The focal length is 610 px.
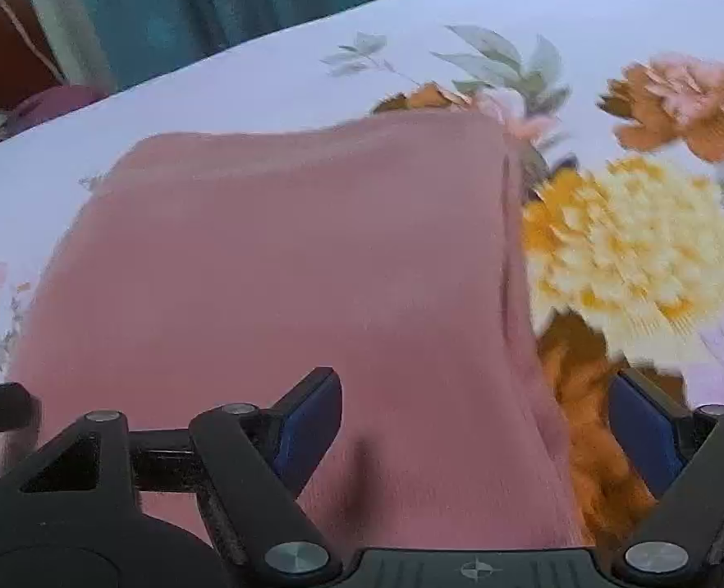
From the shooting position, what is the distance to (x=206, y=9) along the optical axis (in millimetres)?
1286

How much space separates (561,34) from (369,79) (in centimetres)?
14.5

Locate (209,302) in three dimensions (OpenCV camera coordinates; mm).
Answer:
(-63, 4, 246)

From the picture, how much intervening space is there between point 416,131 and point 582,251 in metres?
0.120

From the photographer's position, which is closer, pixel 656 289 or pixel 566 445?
pixel 566 445

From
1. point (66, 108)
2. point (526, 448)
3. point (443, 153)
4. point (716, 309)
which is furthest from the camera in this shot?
point (66, 108)

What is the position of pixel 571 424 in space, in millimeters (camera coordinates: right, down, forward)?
(75, 49, 211)

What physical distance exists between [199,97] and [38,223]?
17.5 centimetres

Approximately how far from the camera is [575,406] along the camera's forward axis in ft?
0.709

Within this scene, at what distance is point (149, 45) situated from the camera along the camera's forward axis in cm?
132.3

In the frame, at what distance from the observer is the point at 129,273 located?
0.883ft

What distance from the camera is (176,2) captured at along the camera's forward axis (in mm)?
1243

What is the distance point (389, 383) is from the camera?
0.718 feet

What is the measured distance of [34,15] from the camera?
1298 mm

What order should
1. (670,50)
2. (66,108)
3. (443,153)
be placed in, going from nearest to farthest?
(443,153)
(670,50)
(66,108)

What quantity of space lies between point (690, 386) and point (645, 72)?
23.2 cm

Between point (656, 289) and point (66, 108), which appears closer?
point (656, 289)

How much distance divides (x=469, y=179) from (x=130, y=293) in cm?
16.9

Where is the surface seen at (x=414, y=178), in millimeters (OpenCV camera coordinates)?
(26, -58, 303)

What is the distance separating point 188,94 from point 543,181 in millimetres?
345

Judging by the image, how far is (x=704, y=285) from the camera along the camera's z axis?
22.8cm

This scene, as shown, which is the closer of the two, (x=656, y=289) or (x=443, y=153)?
(x=656, y=289)

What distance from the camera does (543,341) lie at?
0.242 m
